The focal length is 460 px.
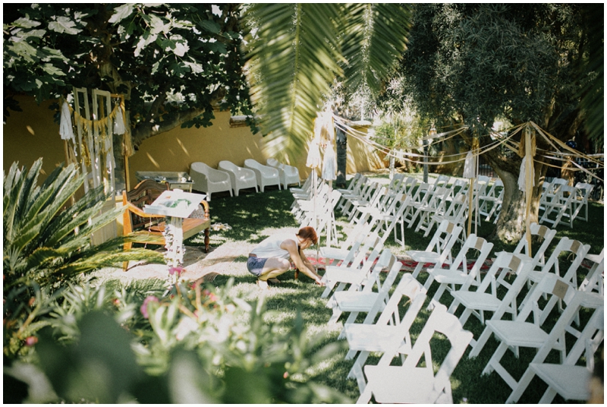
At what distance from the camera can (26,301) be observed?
283 centimetres

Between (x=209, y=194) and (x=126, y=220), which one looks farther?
(x=209, y=194)

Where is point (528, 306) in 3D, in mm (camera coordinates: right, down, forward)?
(1990, 909, 4047)

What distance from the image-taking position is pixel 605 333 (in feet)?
6.97

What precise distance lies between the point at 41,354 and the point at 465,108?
5.47 m

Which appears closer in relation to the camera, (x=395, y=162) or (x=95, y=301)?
(x=95, y=301)

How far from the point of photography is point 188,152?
14289 mm

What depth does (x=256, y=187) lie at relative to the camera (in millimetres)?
14844

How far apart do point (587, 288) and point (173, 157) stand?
11.5 m

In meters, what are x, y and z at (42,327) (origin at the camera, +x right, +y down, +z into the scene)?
(-1.45, 0.69, 2.53)

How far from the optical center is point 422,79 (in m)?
6.61

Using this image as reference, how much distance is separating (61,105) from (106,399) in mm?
5880

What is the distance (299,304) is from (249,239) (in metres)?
3.55

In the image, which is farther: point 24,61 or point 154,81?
point 154,81

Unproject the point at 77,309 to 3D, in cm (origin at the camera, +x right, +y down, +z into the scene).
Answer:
(-126, 59, 255)

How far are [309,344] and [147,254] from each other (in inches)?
78.9

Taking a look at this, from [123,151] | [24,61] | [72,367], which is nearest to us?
[72,367]

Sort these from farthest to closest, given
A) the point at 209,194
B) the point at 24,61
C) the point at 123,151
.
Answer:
the point at 209,194, the point at 123,151, the point at 24,61

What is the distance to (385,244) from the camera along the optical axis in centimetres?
868

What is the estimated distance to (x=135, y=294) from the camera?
3.23 meters

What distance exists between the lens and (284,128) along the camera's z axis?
5.47 feet

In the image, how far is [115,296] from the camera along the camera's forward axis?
3021 millimetres

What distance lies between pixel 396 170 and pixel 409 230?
41.1ft
